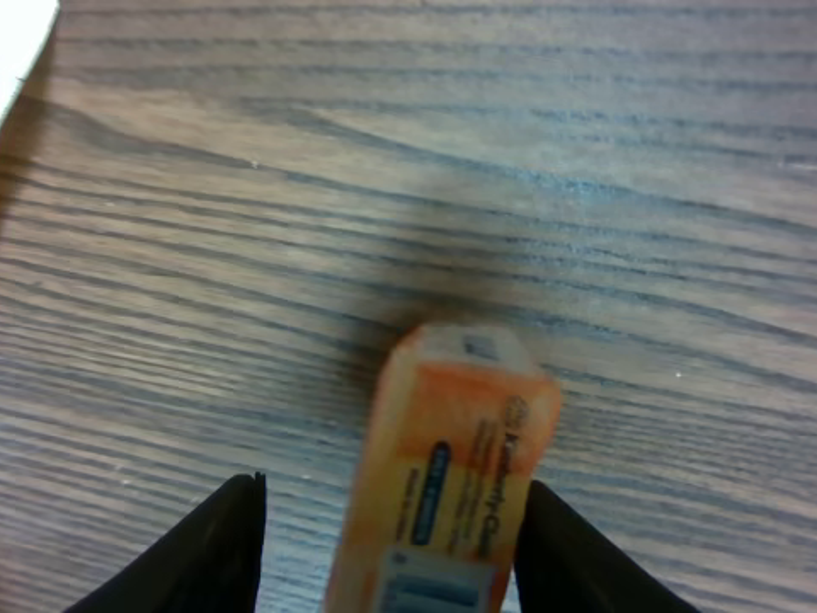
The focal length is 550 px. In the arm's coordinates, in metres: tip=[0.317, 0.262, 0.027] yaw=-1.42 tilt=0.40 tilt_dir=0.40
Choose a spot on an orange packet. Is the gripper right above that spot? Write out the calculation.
Orange packet: at (467, 402)
Going straight down, the gripper lands at: (390, 506)
Offset right in the picture ≈ 0.013 m
Offset up in the picture ≈ 0.022 m
Picture right, in the arm's axes = (cos(yaw), sin(yaw)) = (cos(-1.42), sin(-1.42)) = (0.150, -0.989)
Picture up, in the arm's axes = (-sin(yaw), cos(yaw)) = (0.989, 0.150)
Move = offset right * picture right + offset up * picture up = 0.013 * (0.150, -0.989) + 0.022 * (0.989, 0.150) = (0.024, -0.010) m
Goal = tip + move = (0.317, 0.262) + (0.024, -0.010) = (0.341, 0.252) m
Distance to move = sqrt(0.024^2 + (-0.010)^2) = 0.026 m
Lined up (within 0.02 m)? 0.026 >= 0.02, so no
